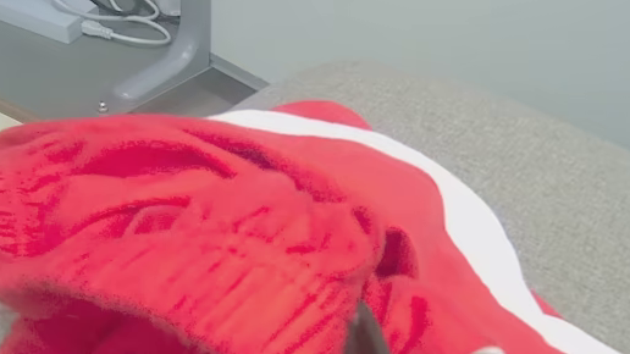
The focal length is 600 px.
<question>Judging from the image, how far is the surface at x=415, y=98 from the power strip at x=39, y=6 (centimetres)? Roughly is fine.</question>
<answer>88 cm.</answer>
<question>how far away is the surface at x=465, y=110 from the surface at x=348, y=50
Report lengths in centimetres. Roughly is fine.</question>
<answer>40 cm.</answer>
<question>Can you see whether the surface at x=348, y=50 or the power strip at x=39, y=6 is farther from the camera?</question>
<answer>The power strip at x=39, y=6.</answer>
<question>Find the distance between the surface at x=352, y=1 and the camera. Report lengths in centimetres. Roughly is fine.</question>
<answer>68 cm.</answer>
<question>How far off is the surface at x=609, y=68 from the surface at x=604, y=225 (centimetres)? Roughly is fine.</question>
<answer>35 cm.</answer>
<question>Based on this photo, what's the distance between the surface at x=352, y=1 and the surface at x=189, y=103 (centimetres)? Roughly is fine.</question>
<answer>27 cm.</answer>
